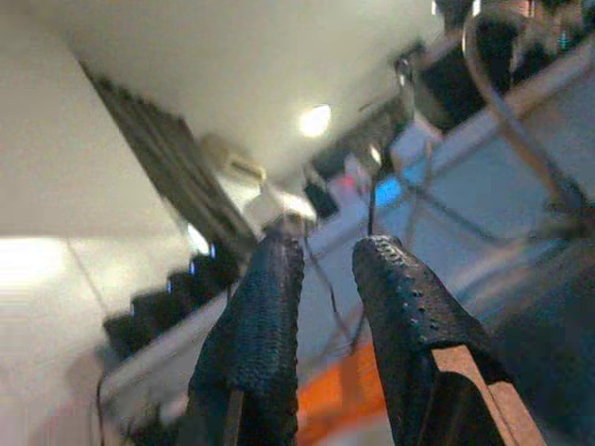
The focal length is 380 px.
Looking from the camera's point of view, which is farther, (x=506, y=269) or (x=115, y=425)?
(x=115, y=425)

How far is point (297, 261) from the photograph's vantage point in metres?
0.10

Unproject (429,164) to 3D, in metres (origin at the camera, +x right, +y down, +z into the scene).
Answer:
(0.195, -0.088, 0.567)

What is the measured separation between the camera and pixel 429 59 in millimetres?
693

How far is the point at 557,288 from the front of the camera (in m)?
0.43

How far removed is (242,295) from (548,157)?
1.978ft

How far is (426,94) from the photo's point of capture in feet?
2.29

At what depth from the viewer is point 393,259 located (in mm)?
78

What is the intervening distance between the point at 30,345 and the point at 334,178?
63.1 centimetres

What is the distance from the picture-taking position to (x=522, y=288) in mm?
475

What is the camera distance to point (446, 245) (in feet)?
1.90

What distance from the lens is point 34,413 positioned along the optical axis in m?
0.62

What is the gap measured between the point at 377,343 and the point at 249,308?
0.03 meters

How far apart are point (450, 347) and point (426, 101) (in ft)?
2.38

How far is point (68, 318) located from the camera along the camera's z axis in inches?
31.03

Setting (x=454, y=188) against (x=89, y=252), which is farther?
(x=89, y=252)

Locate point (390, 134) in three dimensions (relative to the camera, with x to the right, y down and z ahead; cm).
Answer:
(14.6, -14.3, 60.2)

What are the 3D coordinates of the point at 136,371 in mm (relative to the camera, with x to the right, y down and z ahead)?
(-307, 278, 705)

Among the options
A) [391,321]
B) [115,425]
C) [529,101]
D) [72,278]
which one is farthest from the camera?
[72,278]

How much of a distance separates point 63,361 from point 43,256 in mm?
251

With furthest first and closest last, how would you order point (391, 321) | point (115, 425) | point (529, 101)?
point (115, 425), point (529, 101), point (391, 321)

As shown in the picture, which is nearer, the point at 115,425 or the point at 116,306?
the point at 115,425

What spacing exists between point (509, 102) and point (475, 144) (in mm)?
72
